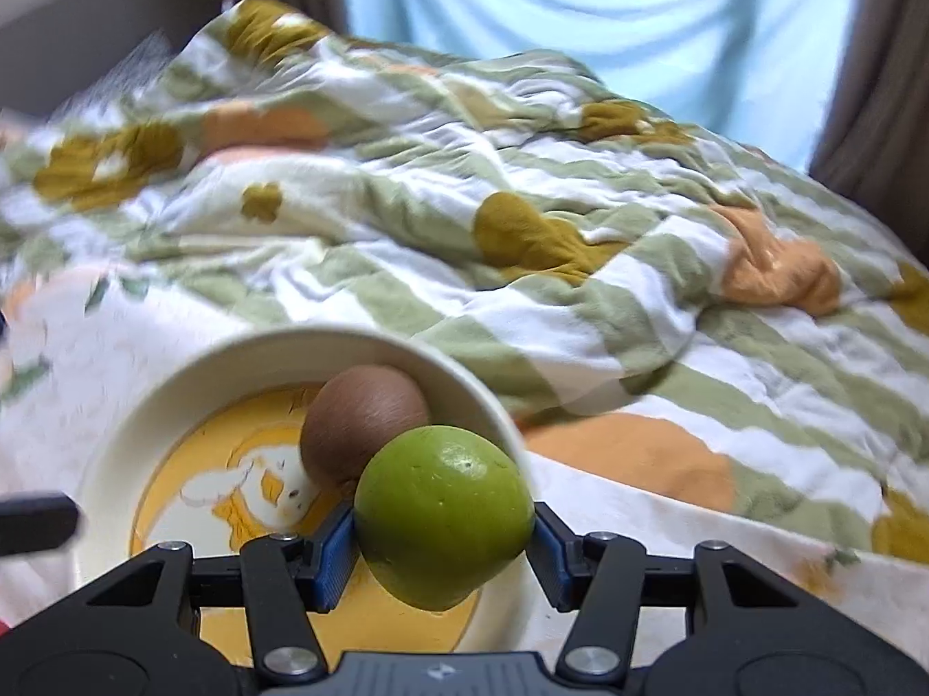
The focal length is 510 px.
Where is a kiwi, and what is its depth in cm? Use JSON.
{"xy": [363, 425], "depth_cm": 19.1}
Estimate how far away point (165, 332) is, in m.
0.285
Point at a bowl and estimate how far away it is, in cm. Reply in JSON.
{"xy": [110, 449], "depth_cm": 19.7}
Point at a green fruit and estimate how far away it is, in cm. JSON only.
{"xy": [444, 514], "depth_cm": 11.1}
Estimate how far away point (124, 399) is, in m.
0.253
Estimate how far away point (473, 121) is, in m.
0.726
